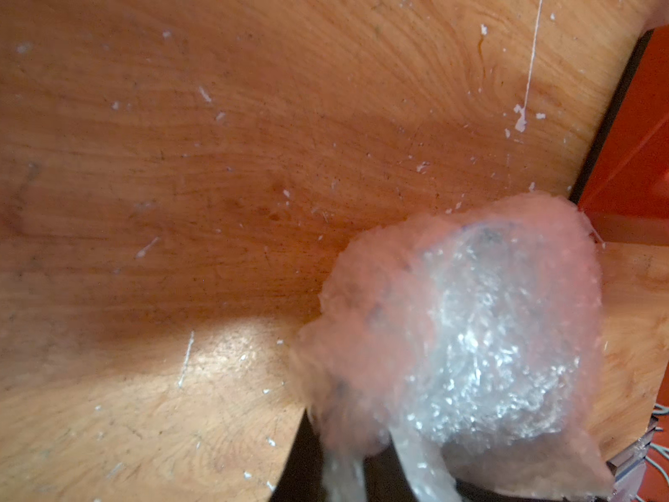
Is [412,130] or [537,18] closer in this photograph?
[412,130]

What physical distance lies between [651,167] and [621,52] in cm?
9.5

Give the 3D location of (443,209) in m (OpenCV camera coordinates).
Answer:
(0.062, -0.022, 0.158)

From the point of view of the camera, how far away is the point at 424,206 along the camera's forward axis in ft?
0.494

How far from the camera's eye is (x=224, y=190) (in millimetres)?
105

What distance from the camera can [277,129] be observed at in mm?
108

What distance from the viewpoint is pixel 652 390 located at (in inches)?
18.21

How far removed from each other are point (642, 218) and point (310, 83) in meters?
0.233

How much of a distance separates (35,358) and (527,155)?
0.845 ft

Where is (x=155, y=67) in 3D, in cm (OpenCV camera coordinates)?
(-5.6, -5.4, 8.8)

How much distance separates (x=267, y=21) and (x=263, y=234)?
72 millimetres

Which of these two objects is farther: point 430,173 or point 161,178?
point 430,173

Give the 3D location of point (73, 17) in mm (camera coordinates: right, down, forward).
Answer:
(-73, -61, 78)

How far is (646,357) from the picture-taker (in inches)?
16.02

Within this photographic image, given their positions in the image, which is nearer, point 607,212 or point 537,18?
point 537,18

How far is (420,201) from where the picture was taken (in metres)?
0.149

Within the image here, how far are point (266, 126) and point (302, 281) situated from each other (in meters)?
0.062

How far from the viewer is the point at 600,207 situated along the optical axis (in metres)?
0.204

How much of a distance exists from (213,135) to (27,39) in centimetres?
4.9

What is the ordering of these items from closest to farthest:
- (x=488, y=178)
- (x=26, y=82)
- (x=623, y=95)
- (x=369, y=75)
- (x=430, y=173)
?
1. (x=26, y=82)
2. (x=369, y=75)
3. (x=430, y=173)
4. (x=488, y=178)
5. (x=623, y=95)

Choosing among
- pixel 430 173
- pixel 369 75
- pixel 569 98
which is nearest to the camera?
pixel 369 75

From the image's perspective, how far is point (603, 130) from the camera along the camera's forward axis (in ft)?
0.734

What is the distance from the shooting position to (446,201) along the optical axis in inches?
6.21
